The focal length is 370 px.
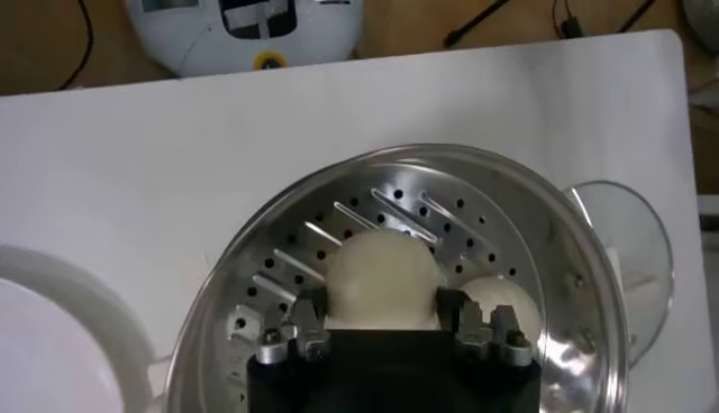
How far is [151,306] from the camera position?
0.372 m

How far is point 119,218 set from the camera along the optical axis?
1.188 ft

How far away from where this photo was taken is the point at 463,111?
465 mm

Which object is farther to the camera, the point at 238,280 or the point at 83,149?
the point at 83,149

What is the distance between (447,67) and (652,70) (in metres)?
0.343

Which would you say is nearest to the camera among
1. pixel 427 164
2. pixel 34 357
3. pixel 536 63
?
pixel 427 164

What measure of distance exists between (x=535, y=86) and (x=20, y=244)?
605 mm

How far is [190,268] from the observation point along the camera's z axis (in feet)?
1.250

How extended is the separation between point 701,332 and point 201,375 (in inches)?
29.60

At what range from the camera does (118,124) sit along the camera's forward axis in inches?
14.19

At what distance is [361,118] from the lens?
0.429 m

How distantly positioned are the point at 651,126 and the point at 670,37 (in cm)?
14.0

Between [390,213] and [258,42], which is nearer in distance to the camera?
[390,213]

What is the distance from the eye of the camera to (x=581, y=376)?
0.284 m

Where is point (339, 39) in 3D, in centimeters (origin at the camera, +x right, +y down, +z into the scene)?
(-6.1, -43.3, 94.2)

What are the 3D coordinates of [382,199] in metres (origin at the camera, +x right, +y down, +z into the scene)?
(0.014, -0.007, 0.278)

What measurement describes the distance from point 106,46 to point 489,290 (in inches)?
43.86

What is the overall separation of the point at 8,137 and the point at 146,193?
0.405 feet

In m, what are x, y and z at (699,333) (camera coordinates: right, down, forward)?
(0.545, 0.204, 0.593)

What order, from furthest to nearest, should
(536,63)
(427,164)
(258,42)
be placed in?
(258,42)
(536,63)
(427,164)

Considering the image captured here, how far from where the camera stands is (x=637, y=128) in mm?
544

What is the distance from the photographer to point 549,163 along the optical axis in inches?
19.80

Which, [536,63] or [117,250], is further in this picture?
[536,63]
